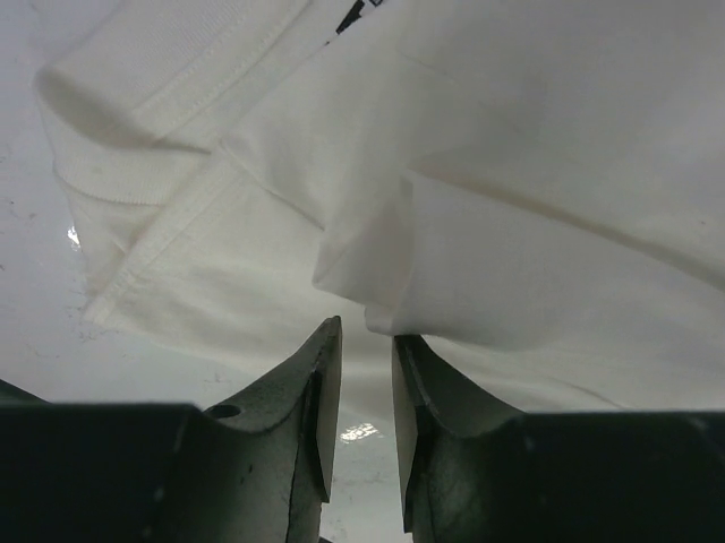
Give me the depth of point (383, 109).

Approximately 111 mm.

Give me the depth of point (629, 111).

Approximately 105 mm.

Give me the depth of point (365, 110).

Approximately 113 mm.

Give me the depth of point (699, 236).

Approximately 124 mm.

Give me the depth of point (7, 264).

Approximately 170 mm.

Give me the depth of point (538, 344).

Approximately 150 mm.

